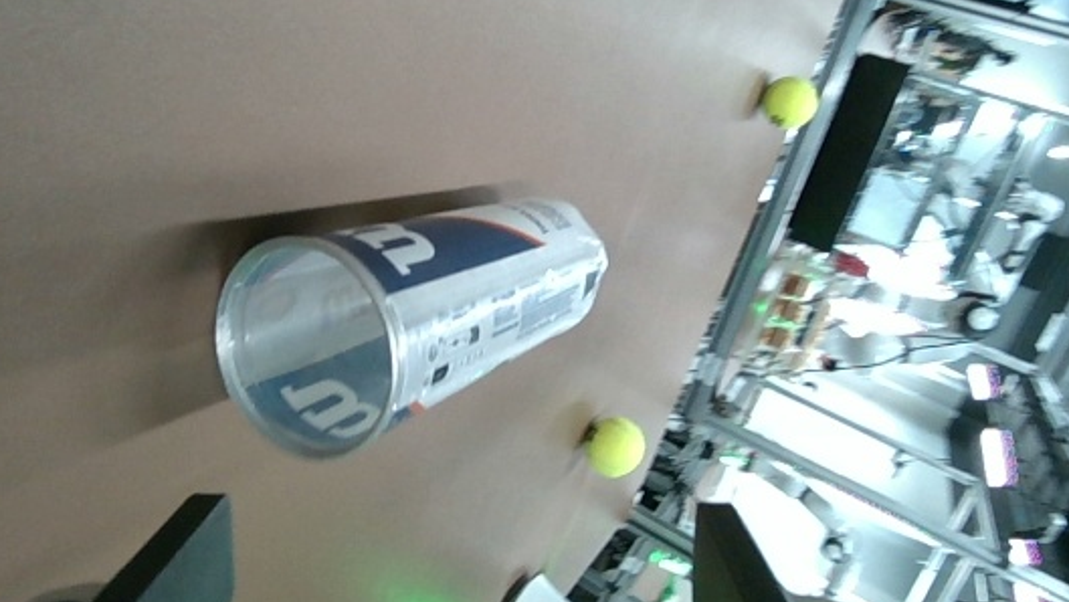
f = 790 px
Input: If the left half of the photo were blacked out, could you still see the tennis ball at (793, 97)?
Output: yes
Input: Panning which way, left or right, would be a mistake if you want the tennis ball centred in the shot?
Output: left
